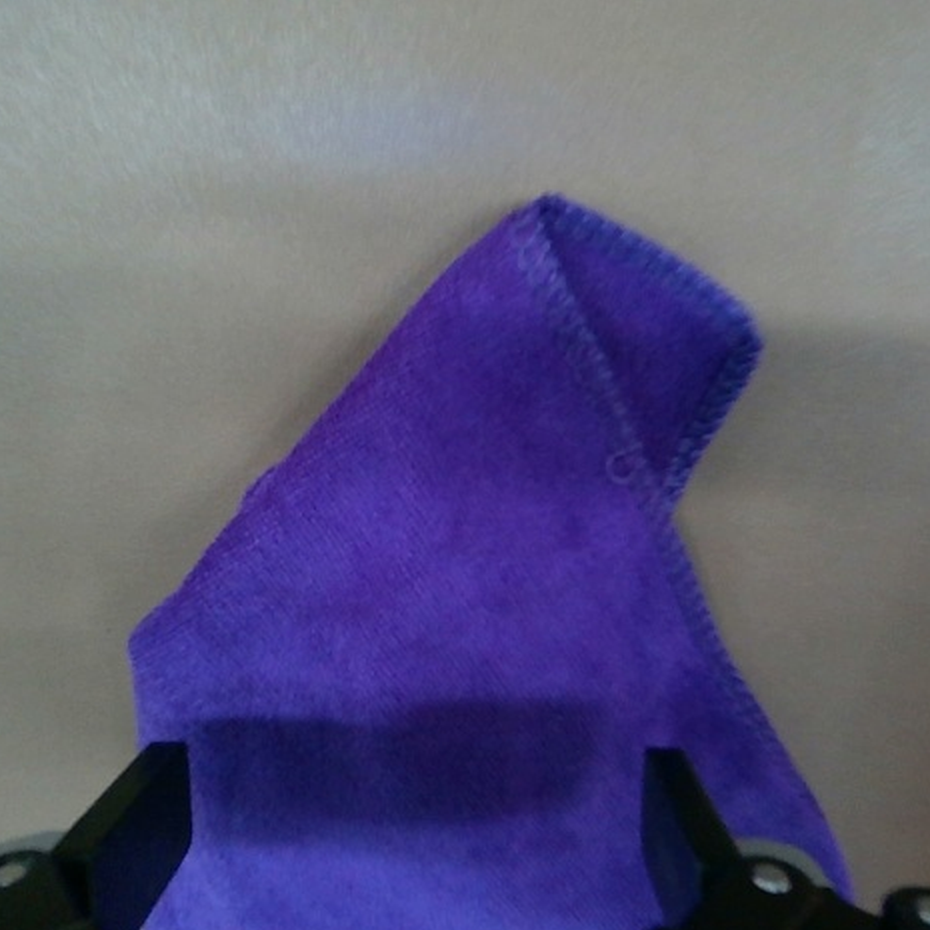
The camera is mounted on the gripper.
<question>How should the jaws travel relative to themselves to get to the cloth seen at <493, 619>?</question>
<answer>right: 0.6 in, up: 1.3 in, back: 0.1 in</answer>
